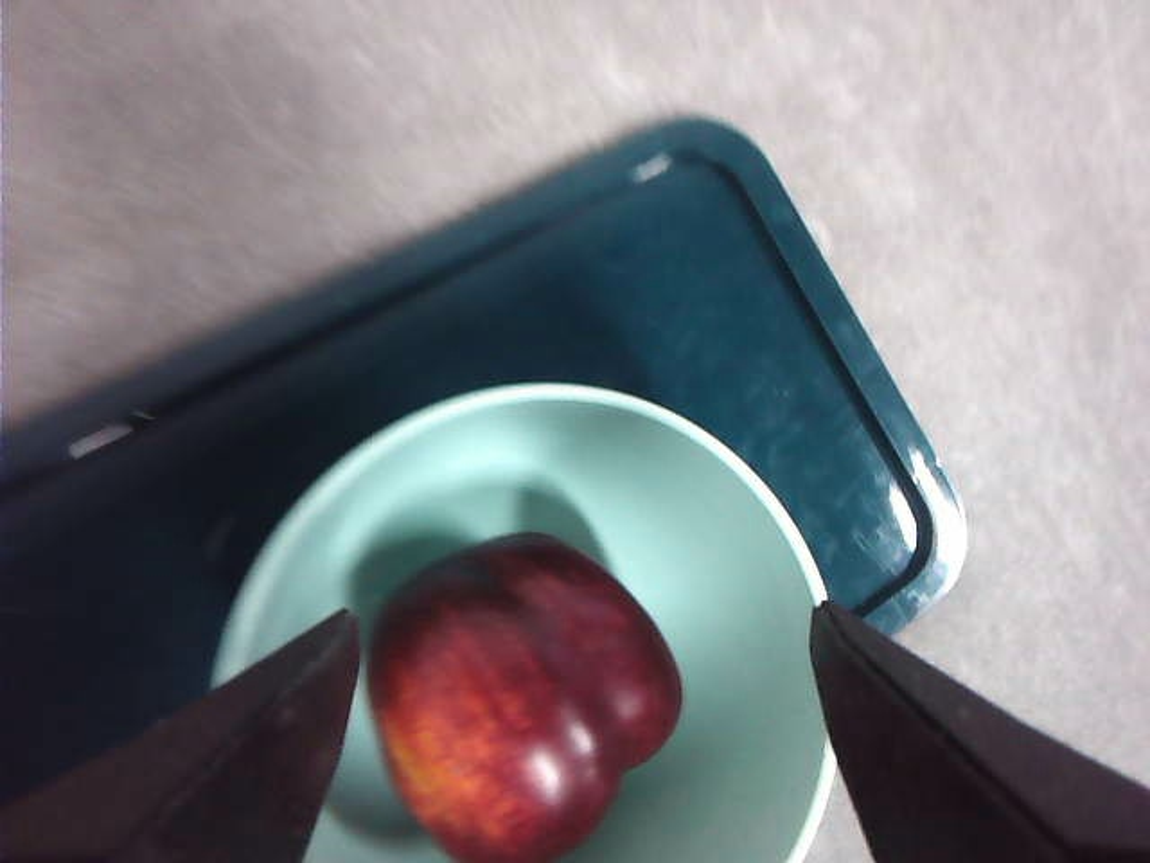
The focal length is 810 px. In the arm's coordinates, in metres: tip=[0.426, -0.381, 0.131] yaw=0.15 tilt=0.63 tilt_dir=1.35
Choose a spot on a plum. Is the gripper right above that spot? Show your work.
Plum: at (523, 693)
Spot straight below the gripper: (538, 626)
Offset right in the image ~ -0.003 m
Offset up in the image ~ -0.013 m
Image right, in the arm's axes = (cos(yaw), sin(yaw)) = (cos(0.15), sin(0.15)) = (0.989, 0.149)
Image up, in the arm's axes = (-sin(yaw), cos(yaw)) = (-0.149, 0.989)
Move = offset right * image right + offset up * image up = -0.003 * (0.989, 0.149) + (-0.013) * (-0.149, 0.989) = (-0.001, -0.013) m
Target = tip + move = (0.426, -0.381) + (-0.001, -0.013) = (0.425, -0.394) m
Distance to move = sqrt((-0.001)**2 + (-0.013)**2) = 0.013 m
Lined up (within 0.02 m)? 0.013 < 0.02, so yes
